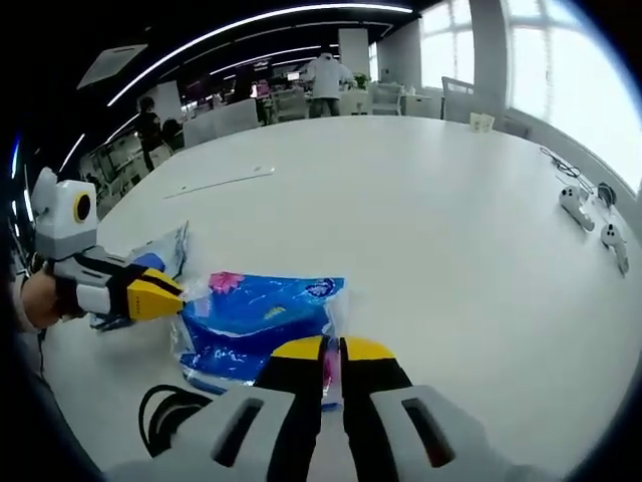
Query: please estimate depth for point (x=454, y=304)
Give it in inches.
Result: 6.1 inches.
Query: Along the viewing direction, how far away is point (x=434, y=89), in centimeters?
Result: 234.0 centimeters.
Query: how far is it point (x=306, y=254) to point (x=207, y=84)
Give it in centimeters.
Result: 402.9 centimeters.
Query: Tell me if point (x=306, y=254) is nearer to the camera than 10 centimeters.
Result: No.
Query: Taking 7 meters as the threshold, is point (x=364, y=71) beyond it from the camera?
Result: No.
